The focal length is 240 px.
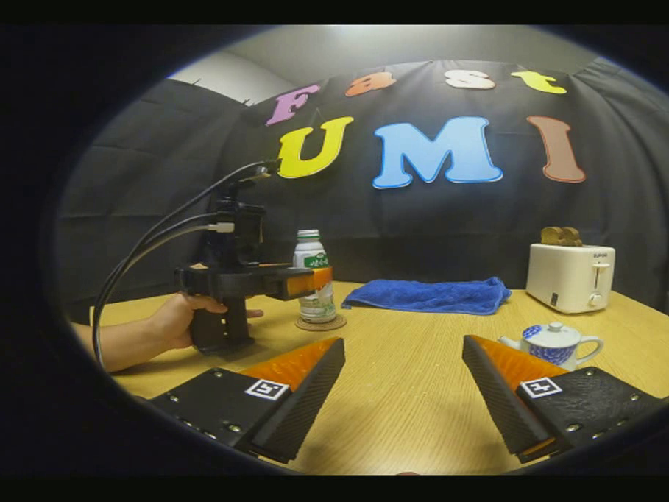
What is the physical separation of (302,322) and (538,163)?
75.1 centimetres

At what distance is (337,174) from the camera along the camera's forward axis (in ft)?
2.499

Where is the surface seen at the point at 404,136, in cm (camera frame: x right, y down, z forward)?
(20.0, -41.6, 63.8)

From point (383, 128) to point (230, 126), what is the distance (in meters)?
0.915

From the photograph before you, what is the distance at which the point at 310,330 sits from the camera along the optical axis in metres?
0.382

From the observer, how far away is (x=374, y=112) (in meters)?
0.708

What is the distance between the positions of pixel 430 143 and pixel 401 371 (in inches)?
26.50

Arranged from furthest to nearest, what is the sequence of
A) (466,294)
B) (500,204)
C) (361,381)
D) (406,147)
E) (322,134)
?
1. (322,134)
2. (406,147)
3. (500,204)
4. (466,294)
5. (361,381)

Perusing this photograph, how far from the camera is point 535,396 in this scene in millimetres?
47

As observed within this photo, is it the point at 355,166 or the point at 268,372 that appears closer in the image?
the point at 268,372

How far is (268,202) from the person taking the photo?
0.887m

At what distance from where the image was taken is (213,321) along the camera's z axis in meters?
0.264

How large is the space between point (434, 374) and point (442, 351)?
0.059 meters

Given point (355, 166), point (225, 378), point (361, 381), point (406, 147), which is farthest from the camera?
point (355, 166)

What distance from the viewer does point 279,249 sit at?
79.1 centimetres

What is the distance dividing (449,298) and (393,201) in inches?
14.43

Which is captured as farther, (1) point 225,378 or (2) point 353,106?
(2) point 353,106

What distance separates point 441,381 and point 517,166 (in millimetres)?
638

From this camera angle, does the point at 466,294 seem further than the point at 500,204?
No

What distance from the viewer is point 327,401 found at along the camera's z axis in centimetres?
18.3

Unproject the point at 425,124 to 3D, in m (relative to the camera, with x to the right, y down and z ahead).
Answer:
(0.261, -0.467, 0.605)

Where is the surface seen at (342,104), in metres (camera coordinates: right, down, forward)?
(-0.009, -0.675, 0.790)

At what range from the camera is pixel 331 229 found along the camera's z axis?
2.535 feet
